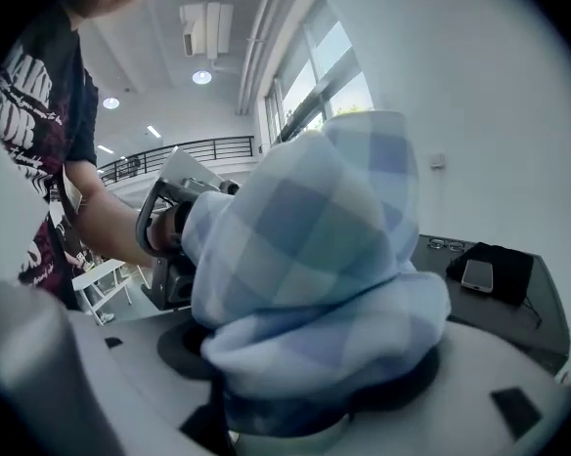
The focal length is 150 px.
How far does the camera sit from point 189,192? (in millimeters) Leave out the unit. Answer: 118
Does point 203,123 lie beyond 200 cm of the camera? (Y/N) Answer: Y
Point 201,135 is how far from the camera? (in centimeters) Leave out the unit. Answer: 419.9
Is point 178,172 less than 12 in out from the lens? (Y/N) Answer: Y
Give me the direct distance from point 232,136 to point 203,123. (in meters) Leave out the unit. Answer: 1.113
